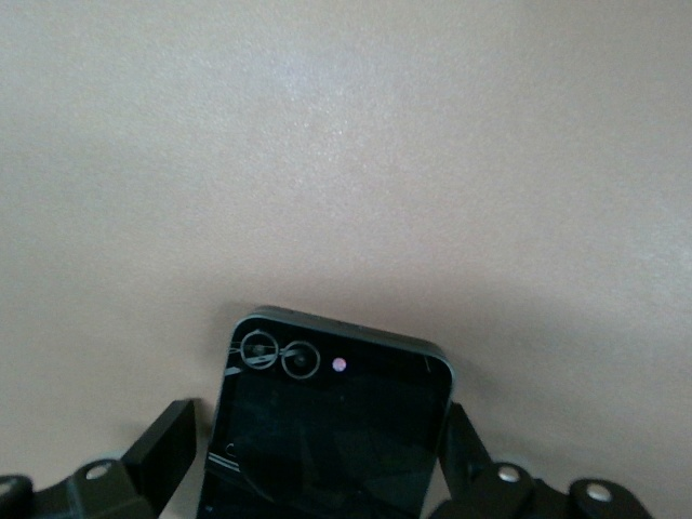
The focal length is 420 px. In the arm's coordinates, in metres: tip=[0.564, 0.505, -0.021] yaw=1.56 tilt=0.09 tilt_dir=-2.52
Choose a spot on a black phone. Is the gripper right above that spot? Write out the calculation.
Black phone: at (330, 433)
Spot straight below the gripper: (321, 413)
Error right in the picture ~ 0.006 m
Error up in the picture ~ 0.006 m (measured parallel to the ground, though from here the point appears below the landing spot)
Picture right, in the arm's axes = (cos(yaw), sin(yaw)) = (cos(1.56), sin(1.56)) = (0.011, 1.000)
Picture up, in the arm's axes = (-sin(yaw), cos(yaw)) = (-1.000, 0.011)
Move = error right * picture right + error up * picture up = 0.006 * (0.011, 1.000) + 0.006 * (-1.000, 0.011) = (-0.006, 0.006) m
Target = tip + move = (0.564, 0.505) + (-0.006, 0.006) = (0.558, 0.511) m
Distance to move = sqrt((-0.006)**2 + 0.006**2) = 0.008 m
Lined up (within 0.02 m)? 0.008 < 0.02, so yes
